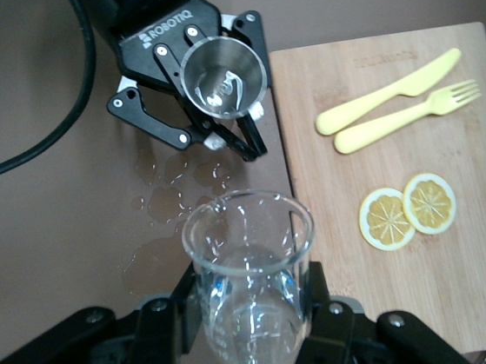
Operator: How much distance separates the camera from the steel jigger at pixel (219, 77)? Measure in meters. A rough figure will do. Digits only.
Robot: 0.20
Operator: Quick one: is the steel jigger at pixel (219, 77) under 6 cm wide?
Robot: Yes.
